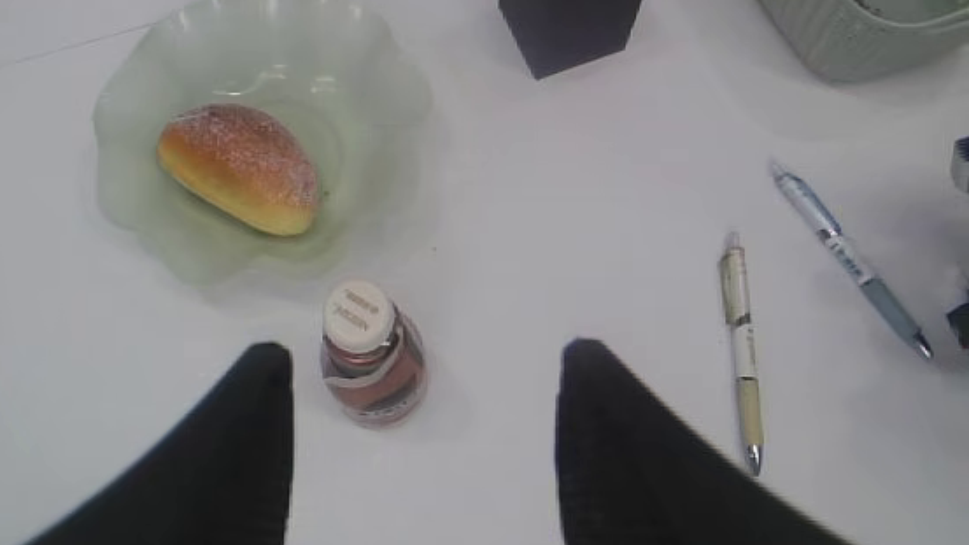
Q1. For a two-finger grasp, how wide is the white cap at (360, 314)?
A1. My estimate is 3.2 cm.

